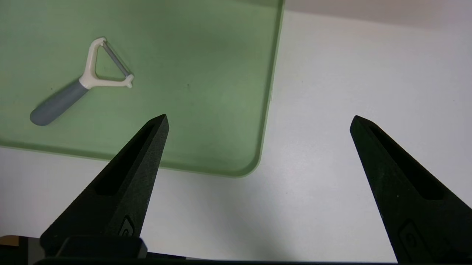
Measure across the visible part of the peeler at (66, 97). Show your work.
True size ≈ 13.8 cm
Opposite edges: (33, 123), (118, 59)
Size in pixels = √((118 − 33)² + (123 − 59)²) = 106 px
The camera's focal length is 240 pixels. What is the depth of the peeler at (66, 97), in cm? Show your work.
Distance = focal length × true size / size in pixels = 240 × 13.8 / 106 = 31.2 cm
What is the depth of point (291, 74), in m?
0.318
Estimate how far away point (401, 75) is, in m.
0.318
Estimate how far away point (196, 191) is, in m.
0.346
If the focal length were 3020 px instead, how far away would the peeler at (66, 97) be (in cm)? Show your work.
Distance = focal length × true size / size in pixels = 3020 × 13.8 / 106 = 393.2 cm
